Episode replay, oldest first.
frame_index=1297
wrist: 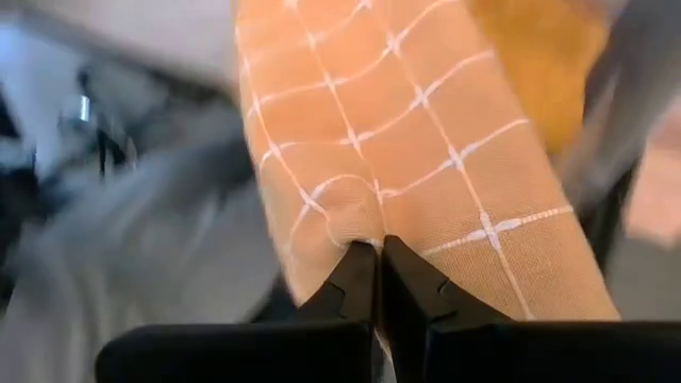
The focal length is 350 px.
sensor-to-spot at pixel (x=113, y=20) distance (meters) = 0.469
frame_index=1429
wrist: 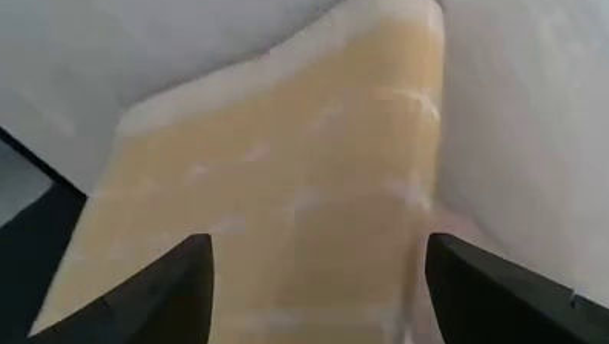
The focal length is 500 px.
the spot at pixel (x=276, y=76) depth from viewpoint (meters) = 0.202
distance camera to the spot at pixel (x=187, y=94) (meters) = 0.237
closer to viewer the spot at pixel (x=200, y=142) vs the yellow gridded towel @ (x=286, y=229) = yellow gridded towel @ (x=286, y=229)
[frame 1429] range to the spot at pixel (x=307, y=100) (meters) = 0.181
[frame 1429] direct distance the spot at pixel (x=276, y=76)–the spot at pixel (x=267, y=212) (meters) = 0.063
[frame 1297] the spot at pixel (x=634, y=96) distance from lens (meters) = 0.323
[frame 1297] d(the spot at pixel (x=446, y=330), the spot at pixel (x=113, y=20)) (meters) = 0.594
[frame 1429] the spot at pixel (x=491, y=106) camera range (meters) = 0.202
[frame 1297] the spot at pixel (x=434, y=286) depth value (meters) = 0.071
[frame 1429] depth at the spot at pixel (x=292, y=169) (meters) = 0.169
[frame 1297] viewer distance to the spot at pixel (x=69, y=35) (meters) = 0.507
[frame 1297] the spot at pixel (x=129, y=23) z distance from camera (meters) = 0.464
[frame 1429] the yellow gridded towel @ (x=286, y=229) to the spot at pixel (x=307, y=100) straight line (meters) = 0.050
